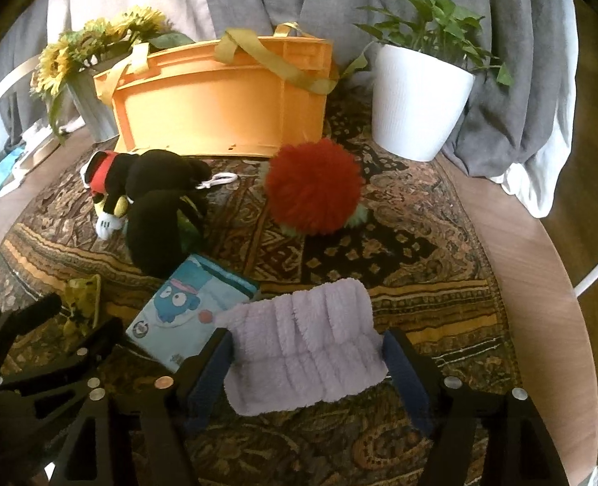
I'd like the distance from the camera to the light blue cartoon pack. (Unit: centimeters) 12.6 cm
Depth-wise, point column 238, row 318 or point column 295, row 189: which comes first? Point column 238, row 318
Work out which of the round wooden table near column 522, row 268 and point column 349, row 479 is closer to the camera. Point column 349, row 479
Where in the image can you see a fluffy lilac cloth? column 304, row 350
